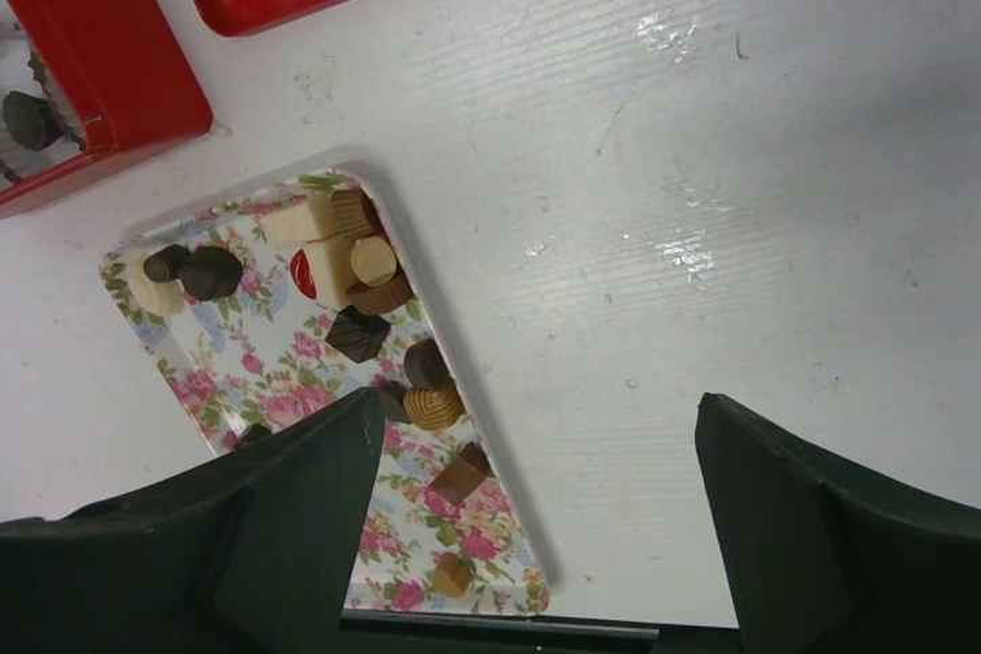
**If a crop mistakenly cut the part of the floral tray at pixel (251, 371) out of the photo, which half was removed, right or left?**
left

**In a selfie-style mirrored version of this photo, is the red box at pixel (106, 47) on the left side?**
no

